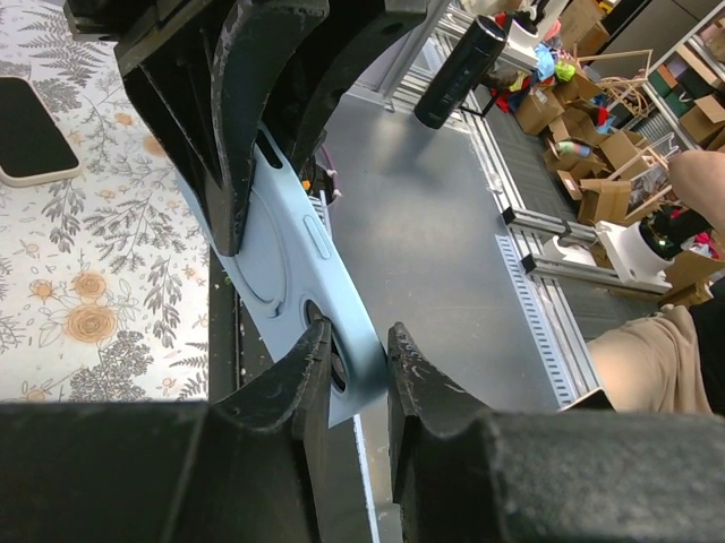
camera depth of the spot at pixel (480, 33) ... 75.2 centimeters
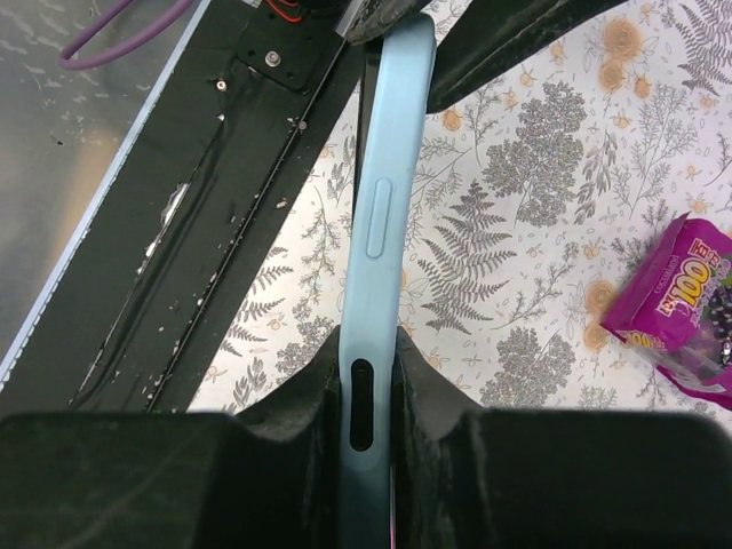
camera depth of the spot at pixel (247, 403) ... 43.0 centimeters
